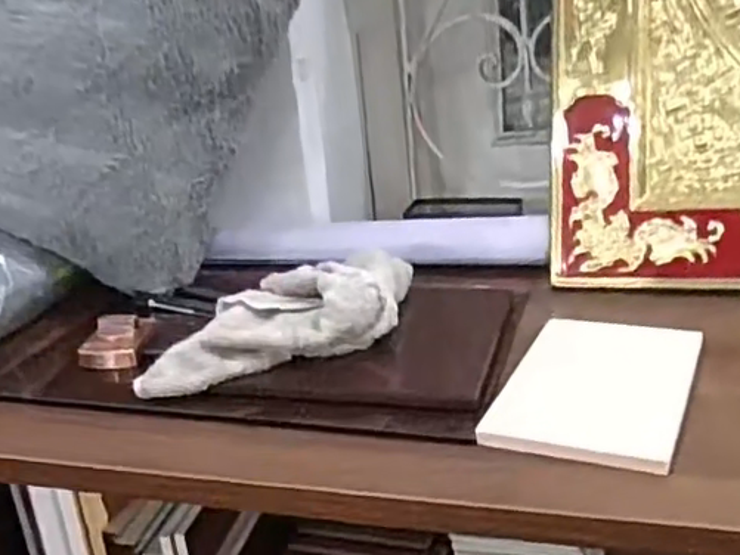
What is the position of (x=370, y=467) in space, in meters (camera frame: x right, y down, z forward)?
(0.000, 0.088, 0.379)

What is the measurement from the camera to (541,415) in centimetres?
40.9

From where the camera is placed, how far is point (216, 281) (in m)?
0.625

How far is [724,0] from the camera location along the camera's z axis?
21.05 inches

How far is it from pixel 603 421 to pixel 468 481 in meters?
0.080

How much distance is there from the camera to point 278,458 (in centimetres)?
39.6

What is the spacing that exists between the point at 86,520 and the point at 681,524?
0.466 meters

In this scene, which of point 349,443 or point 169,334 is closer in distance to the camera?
point 349,443

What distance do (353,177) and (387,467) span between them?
46.6 centimetres

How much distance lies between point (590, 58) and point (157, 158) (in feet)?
0.983

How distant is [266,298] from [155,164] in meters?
0.122

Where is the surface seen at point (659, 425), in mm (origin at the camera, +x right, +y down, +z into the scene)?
(138, 71, 390)

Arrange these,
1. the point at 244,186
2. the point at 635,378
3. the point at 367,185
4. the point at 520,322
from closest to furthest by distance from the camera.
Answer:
the point at 635,378 < the point at 520,322 < the point at 244,186 < the point at 367,185

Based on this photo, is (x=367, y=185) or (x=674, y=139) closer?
(x=674, y=139)

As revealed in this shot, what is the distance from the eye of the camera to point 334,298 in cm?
45.8

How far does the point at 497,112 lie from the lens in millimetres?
844

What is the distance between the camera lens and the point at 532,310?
0.530m

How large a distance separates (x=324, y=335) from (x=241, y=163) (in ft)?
0.959

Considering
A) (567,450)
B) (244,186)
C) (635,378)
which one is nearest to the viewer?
(567,450)

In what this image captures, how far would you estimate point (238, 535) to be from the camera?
2.040 ft

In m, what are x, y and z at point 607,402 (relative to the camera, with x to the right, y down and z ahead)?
(0.121, 0.063, 0.416)

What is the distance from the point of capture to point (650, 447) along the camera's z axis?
14.75 inches

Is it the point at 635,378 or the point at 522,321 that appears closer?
the point at 635,378
